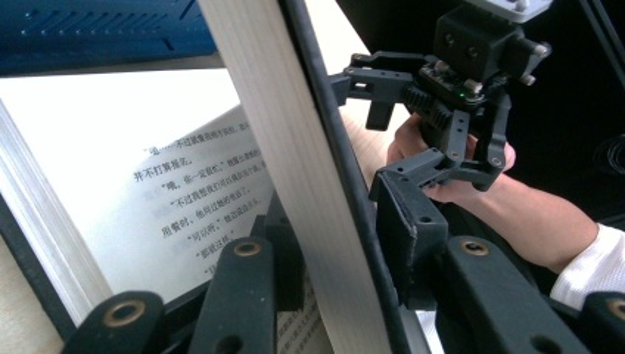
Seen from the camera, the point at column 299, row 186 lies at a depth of 7.9 cm.
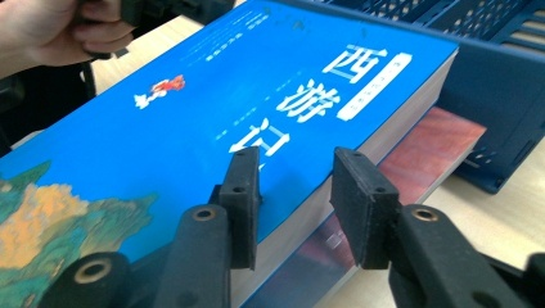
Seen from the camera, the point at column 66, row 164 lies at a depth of 15.5 cm.
